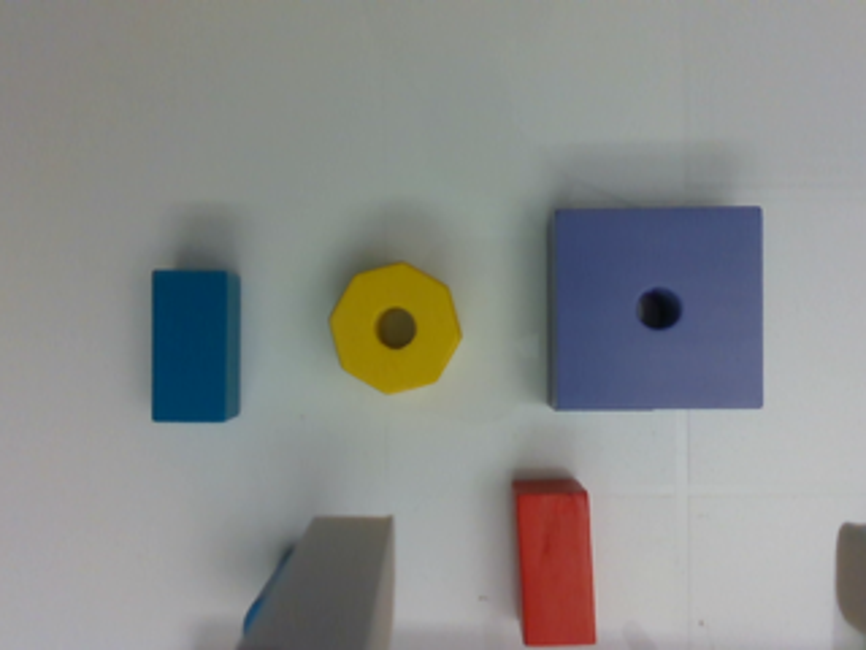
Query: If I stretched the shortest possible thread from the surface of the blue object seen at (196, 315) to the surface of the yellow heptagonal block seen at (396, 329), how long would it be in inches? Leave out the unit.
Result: 1.6
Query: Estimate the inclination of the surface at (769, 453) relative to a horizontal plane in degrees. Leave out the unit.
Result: 0
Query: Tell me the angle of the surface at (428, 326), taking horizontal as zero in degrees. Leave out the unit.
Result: 2
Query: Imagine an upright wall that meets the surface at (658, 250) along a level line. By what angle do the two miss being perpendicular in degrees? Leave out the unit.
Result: 2
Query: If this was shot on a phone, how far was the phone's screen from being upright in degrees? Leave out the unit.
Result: 89
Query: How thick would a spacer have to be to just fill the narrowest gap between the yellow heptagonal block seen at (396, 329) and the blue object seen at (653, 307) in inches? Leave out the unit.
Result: 1.4
